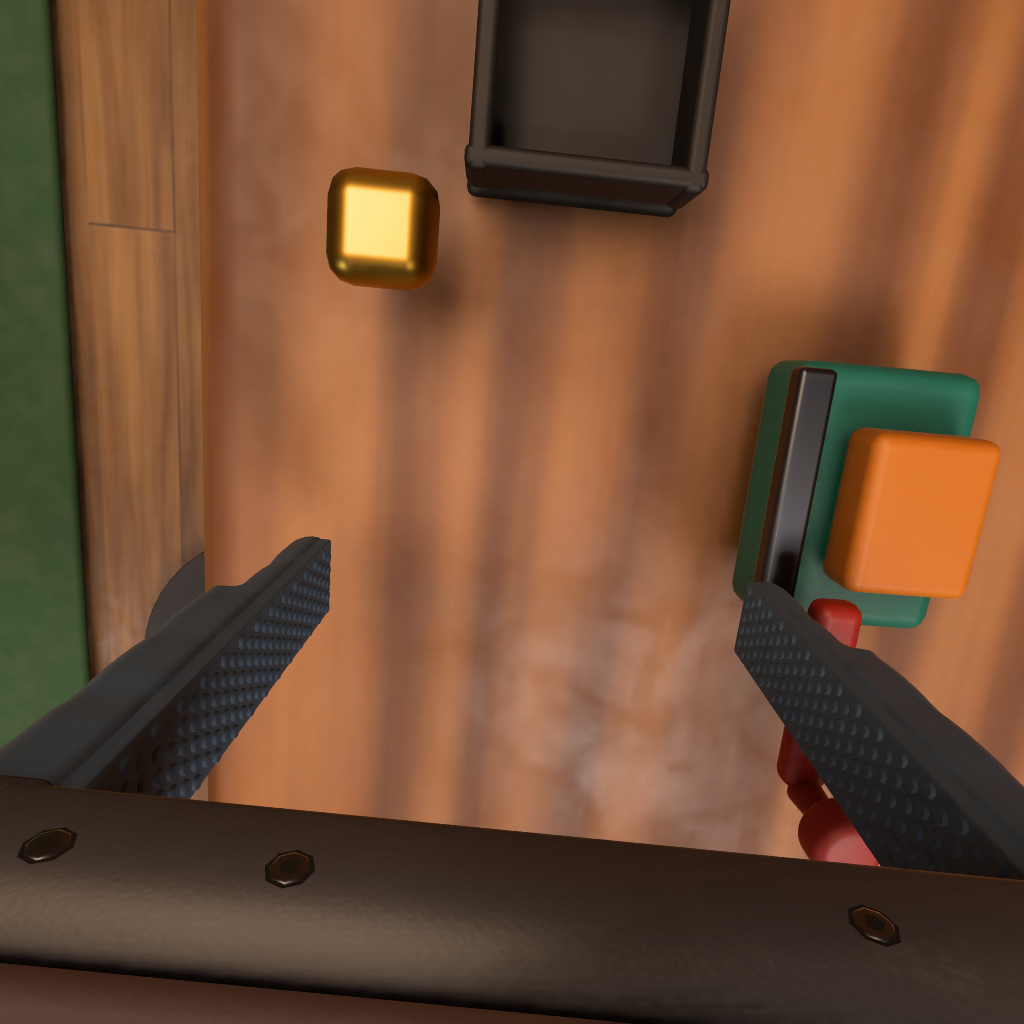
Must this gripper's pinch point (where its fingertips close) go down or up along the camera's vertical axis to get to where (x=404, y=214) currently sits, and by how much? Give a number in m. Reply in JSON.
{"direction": "up", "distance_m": 0.103}

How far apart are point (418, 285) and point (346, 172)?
0.03 meters

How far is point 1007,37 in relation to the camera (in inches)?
8.55

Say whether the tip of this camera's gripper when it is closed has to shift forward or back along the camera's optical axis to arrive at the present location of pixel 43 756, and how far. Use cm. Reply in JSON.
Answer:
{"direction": "back", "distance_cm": 11.3}

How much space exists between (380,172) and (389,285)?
2.8 centimetres

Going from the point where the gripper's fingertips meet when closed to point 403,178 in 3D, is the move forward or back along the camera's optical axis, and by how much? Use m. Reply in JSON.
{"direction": "back", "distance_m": 0.036}

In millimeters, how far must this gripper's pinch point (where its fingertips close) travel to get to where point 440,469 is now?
65

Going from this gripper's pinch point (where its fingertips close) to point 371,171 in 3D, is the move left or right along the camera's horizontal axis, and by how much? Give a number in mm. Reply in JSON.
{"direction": "left", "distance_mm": 44}

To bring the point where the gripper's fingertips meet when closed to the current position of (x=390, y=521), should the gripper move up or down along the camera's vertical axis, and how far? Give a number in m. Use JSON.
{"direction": "up", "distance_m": 0.023}

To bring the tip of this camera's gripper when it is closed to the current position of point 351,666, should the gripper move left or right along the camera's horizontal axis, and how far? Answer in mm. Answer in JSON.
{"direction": "left", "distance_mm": 70}

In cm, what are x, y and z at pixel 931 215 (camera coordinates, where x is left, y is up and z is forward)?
(-14.6, 10.3, 22.9)

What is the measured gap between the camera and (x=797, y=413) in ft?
0.65

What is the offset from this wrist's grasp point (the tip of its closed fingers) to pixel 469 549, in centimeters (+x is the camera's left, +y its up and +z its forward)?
(2.4, 1.2, 4.3)

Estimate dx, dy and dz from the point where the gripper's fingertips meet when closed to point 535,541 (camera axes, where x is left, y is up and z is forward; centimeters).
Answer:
(-0.2, 1.5, 4.3)

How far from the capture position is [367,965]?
0.06 meters

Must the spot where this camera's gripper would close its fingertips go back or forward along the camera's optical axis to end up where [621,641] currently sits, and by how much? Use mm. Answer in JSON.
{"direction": "forward", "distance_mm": 54}

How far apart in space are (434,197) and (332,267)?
3.3 cm

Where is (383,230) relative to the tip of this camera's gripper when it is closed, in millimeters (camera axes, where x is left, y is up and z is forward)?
(41, 99, -36)

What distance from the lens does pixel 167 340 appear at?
41.86 inches

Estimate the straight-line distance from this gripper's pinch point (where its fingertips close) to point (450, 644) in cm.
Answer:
6.6
